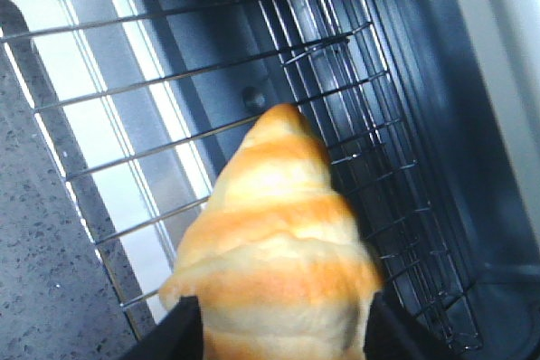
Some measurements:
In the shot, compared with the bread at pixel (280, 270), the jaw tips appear lower.
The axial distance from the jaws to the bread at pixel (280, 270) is 1.4 centimetres.
